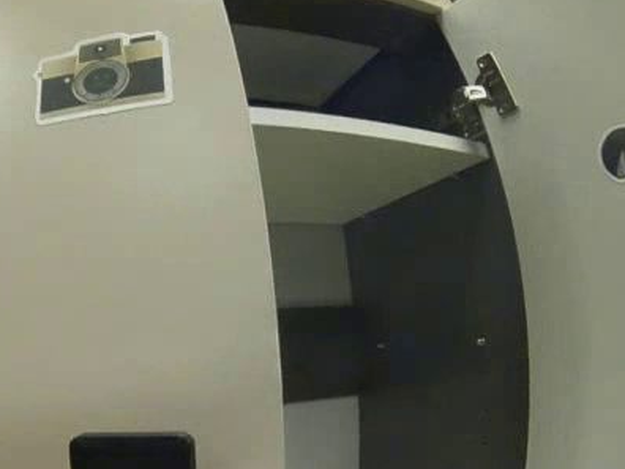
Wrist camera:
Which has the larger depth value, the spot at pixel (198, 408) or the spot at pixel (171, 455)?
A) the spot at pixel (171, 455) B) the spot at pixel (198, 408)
B)

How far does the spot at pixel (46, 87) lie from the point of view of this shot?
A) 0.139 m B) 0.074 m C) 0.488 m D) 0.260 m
A)

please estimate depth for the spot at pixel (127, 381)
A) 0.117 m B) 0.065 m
A)

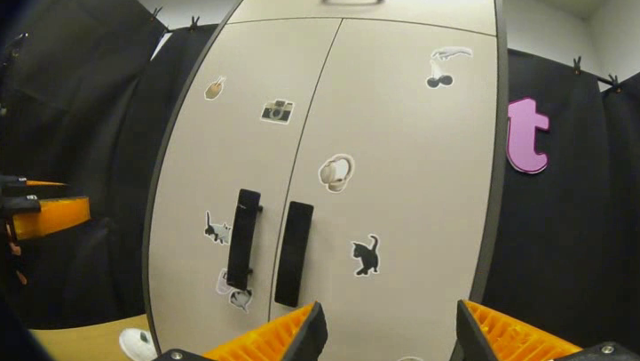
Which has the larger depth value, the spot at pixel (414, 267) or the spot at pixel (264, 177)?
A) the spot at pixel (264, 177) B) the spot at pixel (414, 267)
A)

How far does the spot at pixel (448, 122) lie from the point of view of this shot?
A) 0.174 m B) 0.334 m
B)

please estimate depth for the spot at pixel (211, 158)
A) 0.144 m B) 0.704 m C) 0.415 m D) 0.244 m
C)

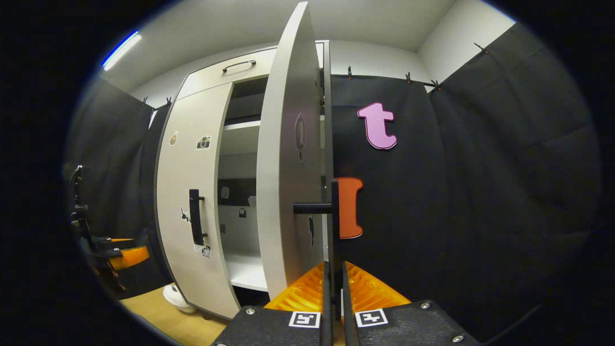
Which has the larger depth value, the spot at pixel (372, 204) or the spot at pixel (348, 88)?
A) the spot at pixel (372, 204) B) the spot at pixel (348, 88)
B)

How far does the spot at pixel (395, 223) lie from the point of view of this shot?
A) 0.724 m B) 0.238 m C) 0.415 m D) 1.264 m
A)

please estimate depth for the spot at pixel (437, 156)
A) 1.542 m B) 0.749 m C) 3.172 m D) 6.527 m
B)

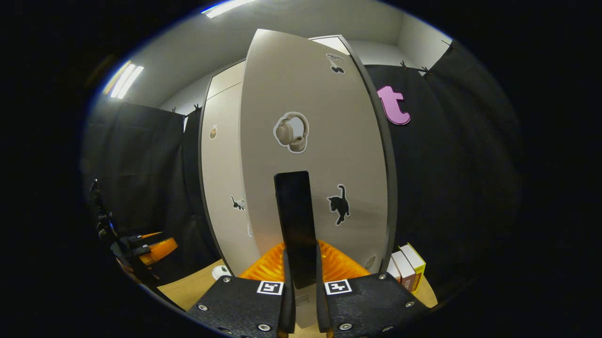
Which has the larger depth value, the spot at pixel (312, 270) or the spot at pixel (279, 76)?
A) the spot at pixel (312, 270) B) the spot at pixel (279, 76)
B)

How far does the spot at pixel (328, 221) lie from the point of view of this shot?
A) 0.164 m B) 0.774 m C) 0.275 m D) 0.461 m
A)

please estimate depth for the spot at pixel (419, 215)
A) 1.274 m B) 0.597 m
B)

